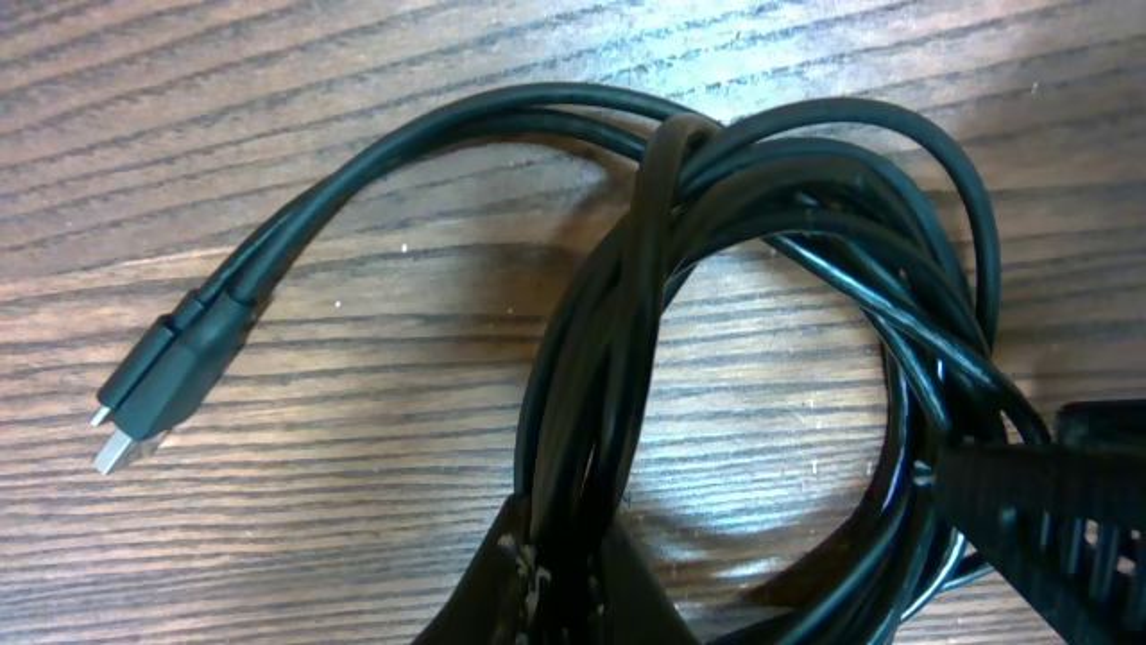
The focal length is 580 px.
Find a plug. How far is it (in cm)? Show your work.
Location: (153, 393)
Edge pixels: (132, 352), (198, 406)
Span in pixels = √((198 − 132)² + (406 − 352)²) = 85 px
Real span ≈ 1.8 cm
Depth = focal length × real span ÷ span in pixels = 580 × 1.8 ÷ 85 = 12.3 cm
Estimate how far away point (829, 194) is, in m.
0.108
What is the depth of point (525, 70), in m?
0.119
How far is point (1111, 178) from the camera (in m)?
0.123
